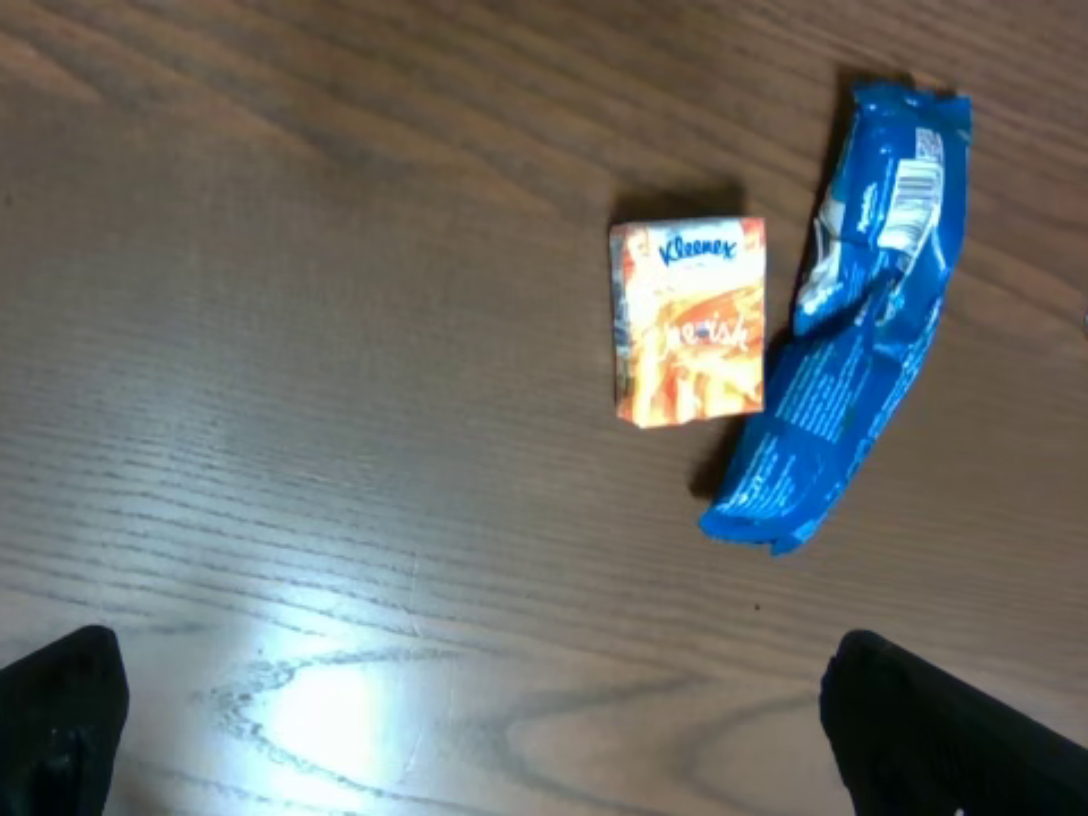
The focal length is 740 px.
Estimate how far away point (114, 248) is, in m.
0.249
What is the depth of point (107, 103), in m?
0.239
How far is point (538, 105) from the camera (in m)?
0.267
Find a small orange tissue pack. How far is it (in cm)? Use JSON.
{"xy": [687, 264], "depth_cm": 26.1}
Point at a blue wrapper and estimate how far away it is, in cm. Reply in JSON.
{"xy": [889, 216], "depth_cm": 27.3}
